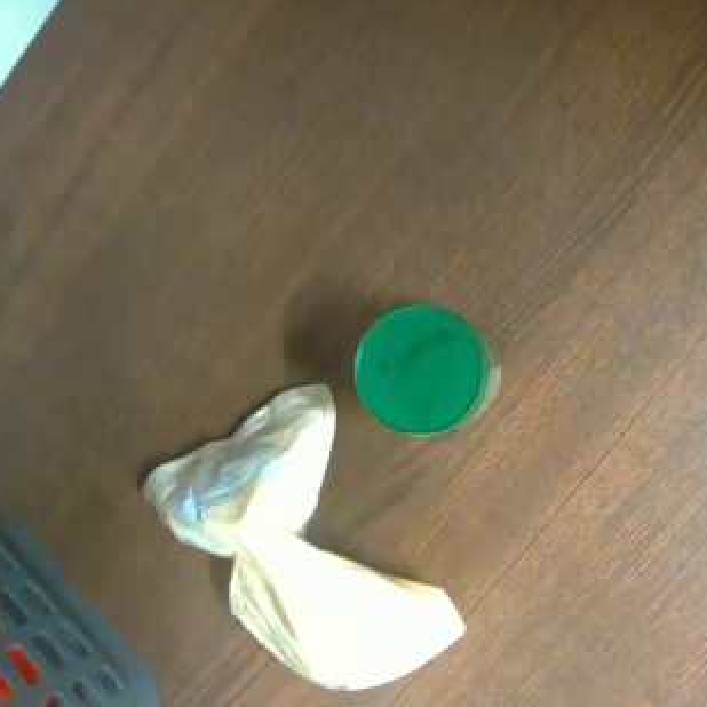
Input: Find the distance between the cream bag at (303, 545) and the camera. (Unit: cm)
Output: 39.9 cm
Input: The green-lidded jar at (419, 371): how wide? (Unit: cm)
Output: 7.2 cm
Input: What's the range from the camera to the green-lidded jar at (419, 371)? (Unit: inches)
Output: 14.6 in
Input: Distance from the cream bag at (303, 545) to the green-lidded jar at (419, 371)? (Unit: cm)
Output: 11.8 cm
